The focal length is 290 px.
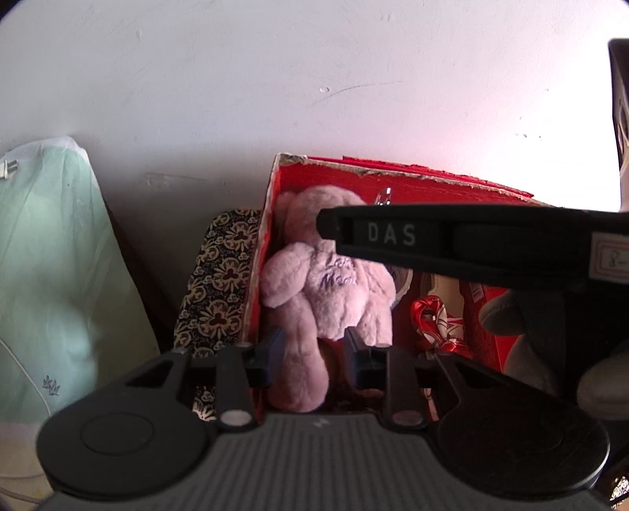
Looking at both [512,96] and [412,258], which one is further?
[512,96]

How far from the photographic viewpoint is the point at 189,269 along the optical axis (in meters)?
0.491

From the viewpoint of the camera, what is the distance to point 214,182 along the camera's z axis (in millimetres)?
327

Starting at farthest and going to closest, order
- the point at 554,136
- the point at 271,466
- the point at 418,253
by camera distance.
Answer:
1. the point at 554,136
2. the point at 418,253
3. the point at 271,466

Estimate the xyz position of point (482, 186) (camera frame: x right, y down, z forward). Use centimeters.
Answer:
(14.0, -6.5, 21.9)

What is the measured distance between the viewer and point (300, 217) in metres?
0.208

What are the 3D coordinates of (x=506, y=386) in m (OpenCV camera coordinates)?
(0.053, 0.036, 0.065)

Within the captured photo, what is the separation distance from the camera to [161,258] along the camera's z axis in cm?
47.0

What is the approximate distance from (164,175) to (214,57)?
0.567ft

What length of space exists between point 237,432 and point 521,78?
317mm

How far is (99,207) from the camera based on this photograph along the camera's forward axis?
11.71 inches

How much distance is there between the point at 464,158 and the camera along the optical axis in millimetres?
270

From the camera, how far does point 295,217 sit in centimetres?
21.1

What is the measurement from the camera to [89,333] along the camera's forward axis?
0.898 feet

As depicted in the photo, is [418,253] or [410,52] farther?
[410,52]

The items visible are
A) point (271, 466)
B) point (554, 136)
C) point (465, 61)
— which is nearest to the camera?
point (271, 466)

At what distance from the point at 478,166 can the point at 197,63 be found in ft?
1.005

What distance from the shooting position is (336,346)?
8.18 inches

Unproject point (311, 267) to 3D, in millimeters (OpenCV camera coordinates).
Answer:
(-8, 4, 199)

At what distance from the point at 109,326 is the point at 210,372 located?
345 millimetres

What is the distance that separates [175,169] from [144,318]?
0.829 feet

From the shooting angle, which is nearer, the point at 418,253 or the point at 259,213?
the point at 418,253

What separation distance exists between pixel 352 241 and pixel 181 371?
2.87 inches
